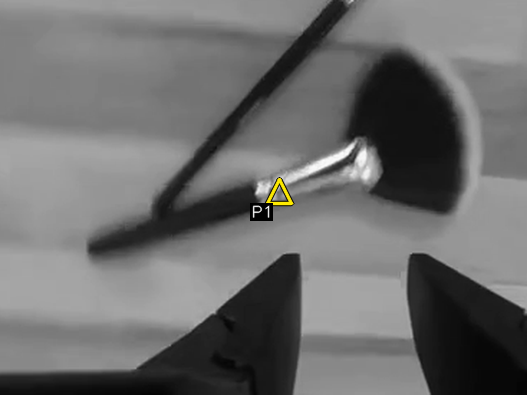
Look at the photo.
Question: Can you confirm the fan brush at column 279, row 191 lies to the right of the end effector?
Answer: nope

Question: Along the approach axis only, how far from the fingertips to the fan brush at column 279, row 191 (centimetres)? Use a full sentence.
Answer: The along-axis distance from the fingertips to the fan brush at column 279, row 191 works out to 6.4 cm.

